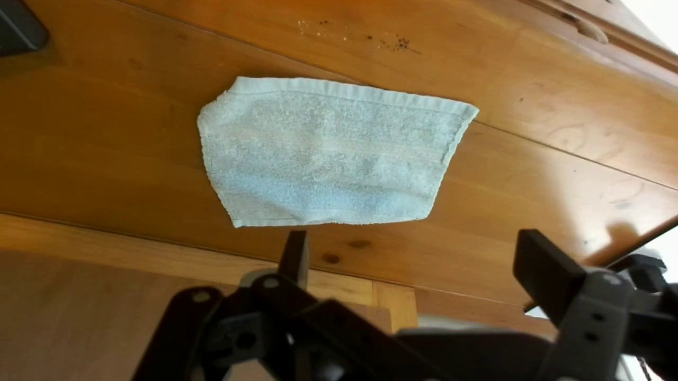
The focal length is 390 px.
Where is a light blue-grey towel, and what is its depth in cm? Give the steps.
Location: (328, 151)
Endpoints: (203, 152), (453, 152)
Span in pixels = 453 - 203 = 250 px
Physical span ~ 24.4 cm
Distance = focal length * physical span / span in pixels = 390 * 24.4 / 250 = 38.1 cm
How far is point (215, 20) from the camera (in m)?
0.277
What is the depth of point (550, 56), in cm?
30.2
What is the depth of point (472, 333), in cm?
9.6
